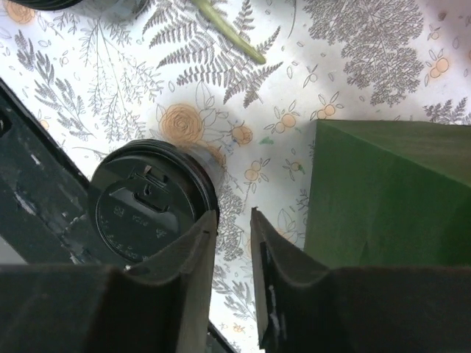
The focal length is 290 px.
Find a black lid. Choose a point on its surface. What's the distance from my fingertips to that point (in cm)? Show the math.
Where the fingertips would meet: pixel (233, 217), depth ≈ 14.9 cm
Black lid: pixel (149, 193), depth ≈ 17.5 cm
Ahead = object depth − fingertip depth = 17.5 − 14.9 = 2.6 cm
Right of the fingertips ≈ -5.1 cm
Down from the fingertips ≈ -1.1 cm
Total distance = √(ahead² + right² + down²) = √(2.6² + (-5.1)² + (-1.1)²) = 5.8 cm
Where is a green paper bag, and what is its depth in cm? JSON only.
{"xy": [409, 183], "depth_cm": 9.6}
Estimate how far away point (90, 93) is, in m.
0.269
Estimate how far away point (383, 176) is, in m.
0.116
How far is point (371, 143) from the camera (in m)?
0.131
